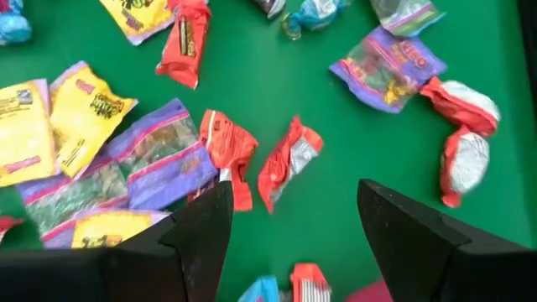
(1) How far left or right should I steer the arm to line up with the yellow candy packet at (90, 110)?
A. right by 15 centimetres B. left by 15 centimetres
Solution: B
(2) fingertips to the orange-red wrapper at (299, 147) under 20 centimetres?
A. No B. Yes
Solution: B
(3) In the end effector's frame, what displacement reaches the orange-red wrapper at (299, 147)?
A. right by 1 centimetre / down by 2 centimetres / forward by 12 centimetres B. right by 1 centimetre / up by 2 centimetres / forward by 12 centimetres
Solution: A
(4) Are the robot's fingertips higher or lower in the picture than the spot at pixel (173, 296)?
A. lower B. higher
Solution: B
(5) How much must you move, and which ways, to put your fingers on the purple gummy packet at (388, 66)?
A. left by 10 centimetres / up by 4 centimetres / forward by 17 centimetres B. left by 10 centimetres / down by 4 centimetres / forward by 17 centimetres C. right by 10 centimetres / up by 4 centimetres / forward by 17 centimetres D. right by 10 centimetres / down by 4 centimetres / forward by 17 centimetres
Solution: C
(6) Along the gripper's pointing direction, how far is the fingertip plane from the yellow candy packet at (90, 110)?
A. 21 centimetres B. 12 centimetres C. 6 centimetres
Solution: B
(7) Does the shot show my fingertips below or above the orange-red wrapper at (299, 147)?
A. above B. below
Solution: B
